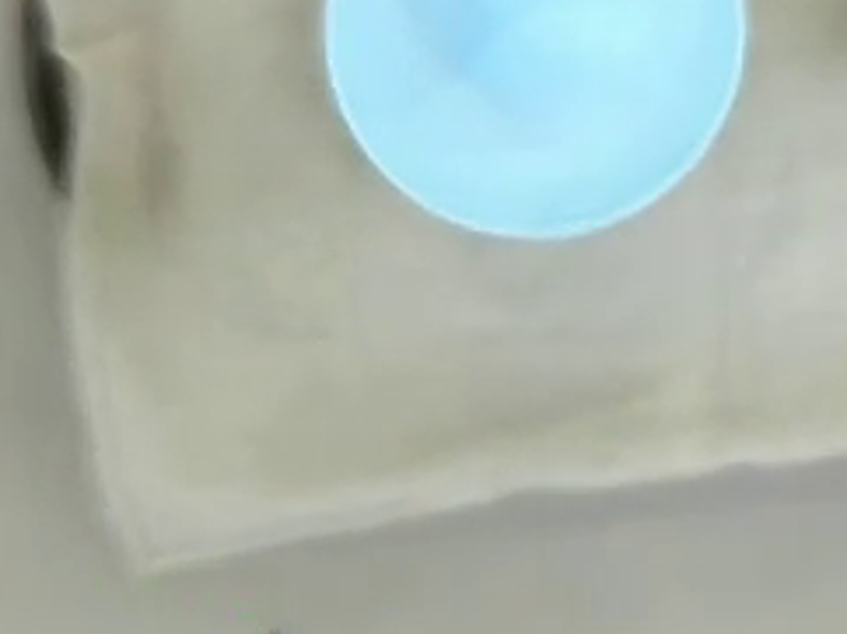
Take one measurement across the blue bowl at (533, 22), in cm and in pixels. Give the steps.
Physical span ≈ 11.7 cm
Edges: (323, 28), (747, 28)
Span in pixels = 747 - 323 = 424 px
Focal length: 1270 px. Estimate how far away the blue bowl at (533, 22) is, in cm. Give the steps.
Depth = focal length · physical span / span in pixels = 1270 · 11.7 / 424 = 35.0 cm
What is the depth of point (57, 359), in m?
0.404
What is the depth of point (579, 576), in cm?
45.1
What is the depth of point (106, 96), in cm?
37.0
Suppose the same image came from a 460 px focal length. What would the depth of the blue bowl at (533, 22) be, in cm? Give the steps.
Depth = focal length · physical span / span in pixels = 460 · 11.7 / 424 = 12.7 cm
